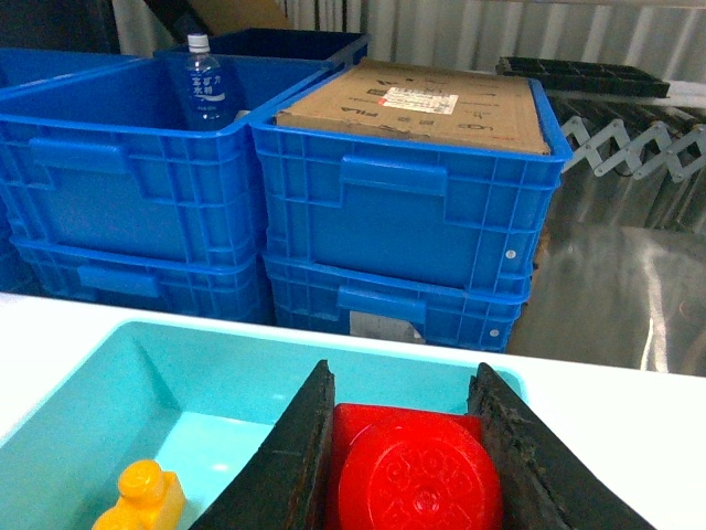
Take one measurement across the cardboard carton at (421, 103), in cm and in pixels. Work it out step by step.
Physical span ≈ 28.5 cm
Opposite edges: (314, 91), (537, 118)
Apparent span = √((537 − 314)² + (118 − 91)²) = 225 px
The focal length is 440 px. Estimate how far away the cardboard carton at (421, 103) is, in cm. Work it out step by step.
Depth = focal length × physical span ÷ apparent span = 440 × 28.5 ÷ 225 = 55.7 cm
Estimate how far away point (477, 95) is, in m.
0.641
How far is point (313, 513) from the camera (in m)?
0.060
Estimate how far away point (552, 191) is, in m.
0.418
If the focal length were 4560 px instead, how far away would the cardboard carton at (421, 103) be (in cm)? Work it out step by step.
Depth = focal length × physical span ÷ apparent span = 4560 × 28.5 ÷ 225 = 577.6 cm
